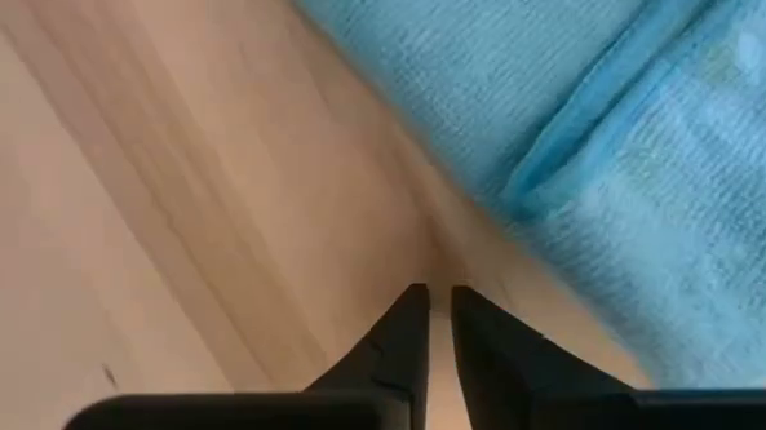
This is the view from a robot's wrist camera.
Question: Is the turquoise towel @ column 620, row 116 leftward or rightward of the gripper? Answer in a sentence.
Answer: The side of the gripper that the turquoise towel is on is the right.

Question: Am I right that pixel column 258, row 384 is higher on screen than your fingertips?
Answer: No.

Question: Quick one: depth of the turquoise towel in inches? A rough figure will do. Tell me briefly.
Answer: The turquoise towel sits 4 in from the camera.

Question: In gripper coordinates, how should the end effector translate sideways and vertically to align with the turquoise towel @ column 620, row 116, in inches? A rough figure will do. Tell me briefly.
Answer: The gripper should go 2 in right and 2 in up.

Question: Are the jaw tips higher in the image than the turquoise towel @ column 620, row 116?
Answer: No.

